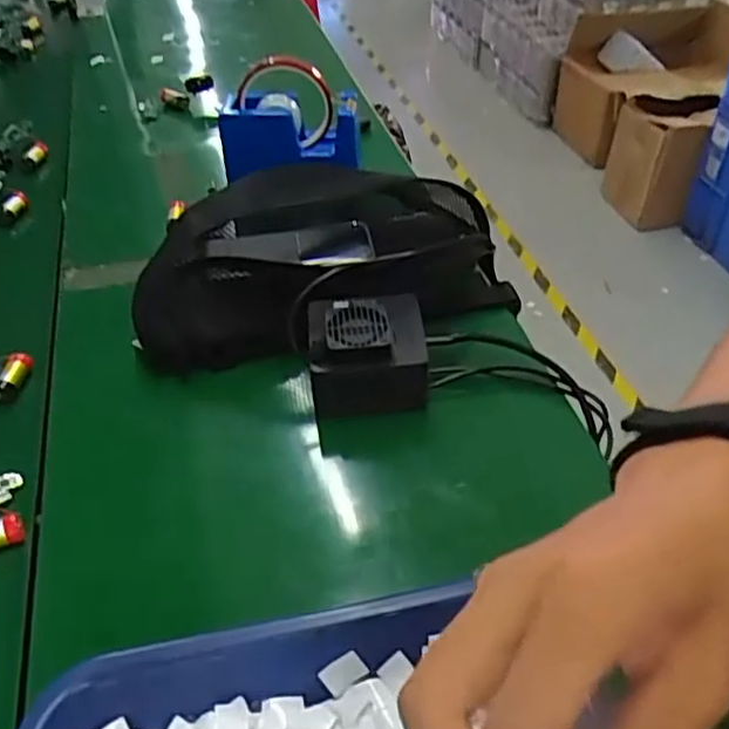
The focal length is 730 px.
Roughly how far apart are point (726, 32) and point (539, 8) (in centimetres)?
63.0

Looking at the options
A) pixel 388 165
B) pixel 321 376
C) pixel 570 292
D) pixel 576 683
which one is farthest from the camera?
pixel 570 292

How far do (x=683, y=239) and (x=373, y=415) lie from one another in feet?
6.073

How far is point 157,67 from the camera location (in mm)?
975

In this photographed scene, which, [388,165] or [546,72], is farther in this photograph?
[546,72]

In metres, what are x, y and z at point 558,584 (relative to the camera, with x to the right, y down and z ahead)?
(0.052, 0.058, 0.196)

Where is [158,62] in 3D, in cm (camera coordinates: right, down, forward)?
(-27.6, -40.5, 97.1)

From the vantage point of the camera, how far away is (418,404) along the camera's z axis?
19.00 inches

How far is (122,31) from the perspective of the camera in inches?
39.82

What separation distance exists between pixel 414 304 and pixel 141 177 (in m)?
0.488

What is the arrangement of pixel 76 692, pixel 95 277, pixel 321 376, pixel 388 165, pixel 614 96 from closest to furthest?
pixel 76 692 < pixel 321 376 < pixel 95 277 < pixel 388 165 < pixel 614 96

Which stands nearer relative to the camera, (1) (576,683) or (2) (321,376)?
(1) (576,683)

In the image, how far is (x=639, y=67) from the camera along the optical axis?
2.198 m

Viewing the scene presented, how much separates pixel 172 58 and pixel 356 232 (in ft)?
1.871

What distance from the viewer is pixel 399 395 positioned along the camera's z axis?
0.477m

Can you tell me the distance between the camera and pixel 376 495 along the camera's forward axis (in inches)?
20.03

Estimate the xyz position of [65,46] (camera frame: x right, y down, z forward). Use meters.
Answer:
(-0.464, -0.494, 1.122)

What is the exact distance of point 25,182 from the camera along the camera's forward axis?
0.735 m

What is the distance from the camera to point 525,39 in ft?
8.409

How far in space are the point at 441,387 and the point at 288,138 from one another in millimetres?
331

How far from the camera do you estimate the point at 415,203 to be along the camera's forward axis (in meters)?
0.636

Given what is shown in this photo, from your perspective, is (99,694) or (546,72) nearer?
(99,694)

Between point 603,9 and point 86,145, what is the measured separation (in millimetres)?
1969
